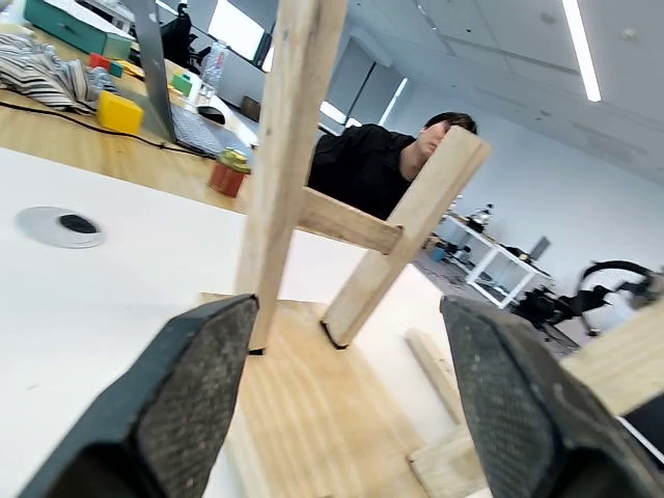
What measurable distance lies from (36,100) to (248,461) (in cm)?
60.4

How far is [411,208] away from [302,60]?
0.488ft

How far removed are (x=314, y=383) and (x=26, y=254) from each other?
0.744ft

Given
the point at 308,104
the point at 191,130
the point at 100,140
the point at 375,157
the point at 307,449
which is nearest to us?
the point at 308,104

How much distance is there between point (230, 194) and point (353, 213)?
40.7 cm

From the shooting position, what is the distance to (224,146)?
779mm

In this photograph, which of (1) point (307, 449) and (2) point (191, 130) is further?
(2) point (191, 130)

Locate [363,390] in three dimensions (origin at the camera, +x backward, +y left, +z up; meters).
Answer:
(-0.259, -0.017, -0.096)

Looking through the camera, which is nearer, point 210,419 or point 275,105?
point 210,419

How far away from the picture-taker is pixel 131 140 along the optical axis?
523mm

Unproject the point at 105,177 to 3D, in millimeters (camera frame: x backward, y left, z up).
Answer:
(-360, 271, 110)

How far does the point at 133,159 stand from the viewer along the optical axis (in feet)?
1.548

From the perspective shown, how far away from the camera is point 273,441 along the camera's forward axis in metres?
0.184

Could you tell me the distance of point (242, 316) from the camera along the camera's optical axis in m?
0.087

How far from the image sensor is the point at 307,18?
136mm

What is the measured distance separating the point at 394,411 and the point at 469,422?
0.638ft

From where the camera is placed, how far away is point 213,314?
7.3 centimetres

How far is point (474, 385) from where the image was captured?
7.7cm

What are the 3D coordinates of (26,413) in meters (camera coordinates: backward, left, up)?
(-0.150, 0.153, -0.067)

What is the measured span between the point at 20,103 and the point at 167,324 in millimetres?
590

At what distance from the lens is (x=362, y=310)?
277 mm

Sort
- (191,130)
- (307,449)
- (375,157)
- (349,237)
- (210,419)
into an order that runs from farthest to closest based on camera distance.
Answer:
(375,157) → (191,130) → (349,237) → (307,449) → (210,419)

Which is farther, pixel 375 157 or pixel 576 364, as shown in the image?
pixel 375 157
